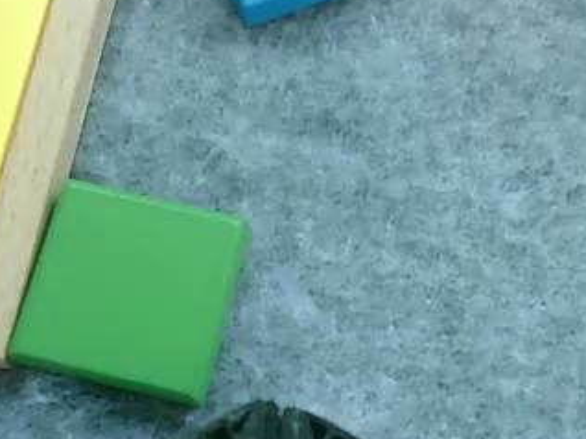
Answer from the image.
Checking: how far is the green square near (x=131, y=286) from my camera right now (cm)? I'd say 15 cm.
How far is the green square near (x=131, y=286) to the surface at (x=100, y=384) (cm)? Looks like 2 cm.
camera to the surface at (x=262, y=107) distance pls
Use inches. Looks like 7 in.
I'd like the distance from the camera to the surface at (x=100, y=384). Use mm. Roughly 154 mm from the viewpoint.
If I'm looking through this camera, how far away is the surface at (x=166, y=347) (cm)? It's about 15 cm away.
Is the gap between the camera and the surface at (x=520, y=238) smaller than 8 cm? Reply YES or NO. NO.
